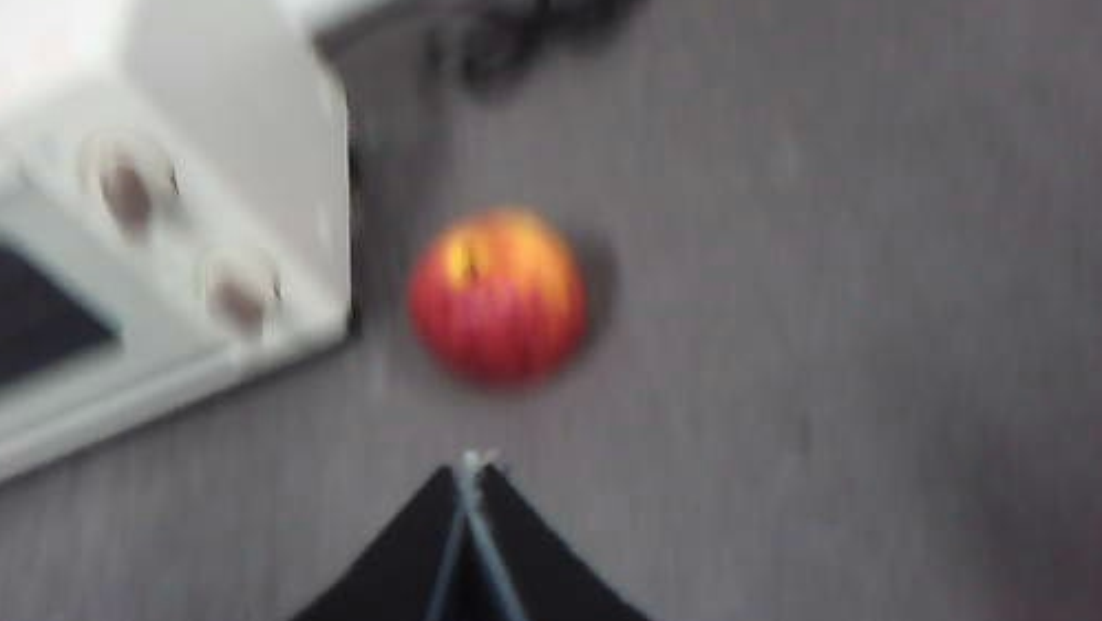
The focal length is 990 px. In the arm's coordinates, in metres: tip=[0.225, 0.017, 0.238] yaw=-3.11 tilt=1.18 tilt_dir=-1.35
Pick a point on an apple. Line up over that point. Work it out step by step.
Apple: pixel (493, 288)
Going straight down, the gripper lands: below the image
Error right in the image ≈ -0.063 m
Error up in the image ≈ 0.211 m
Image right, in the arm's axes = (cos(yaw), sin(yaw)) = (cos(-3.11), sin(-3.11)) = (-1.000, -0.032)
Image up, in the arm's axes = (-sin(yaw), cos(yaw)) = (0.032, -1.000)
Move = error right × image right + error up × image up = -0.063 × (-1.000, -0.032) + 0.211 × (0.032, -1.000) = (0.070, -0.209) m
Target = tip + move = (0.225, 0.017) + (0.070, -0.209) = (0.295, -0.192) m
Distance to move = √(0.070² + (-0.209)²) = 0.220 m
Already lined up (within 0.02 m)? 0.220 ≥ 0.02, so no
